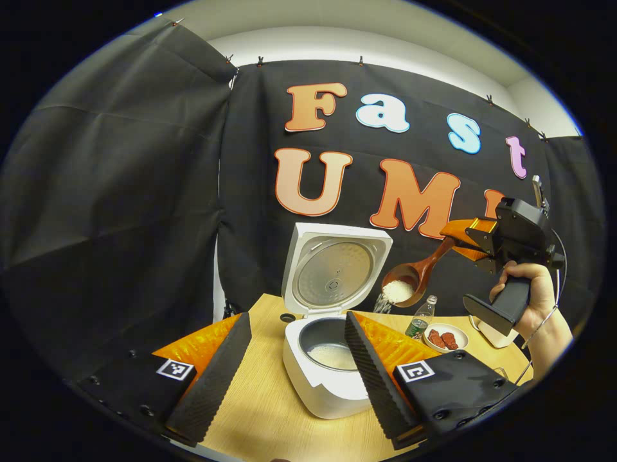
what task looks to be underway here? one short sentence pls Rice is being scooped with a wooden ladle and poured into a cooker.
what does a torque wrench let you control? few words How tightly a bolt is fastened
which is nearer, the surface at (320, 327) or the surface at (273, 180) surface at (320, 327)
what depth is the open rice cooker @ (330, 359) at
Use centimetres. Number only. 42.9
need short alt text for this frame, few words Handheld grippers at a kitchen-style table
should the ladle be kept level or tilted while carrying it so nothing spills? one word Level
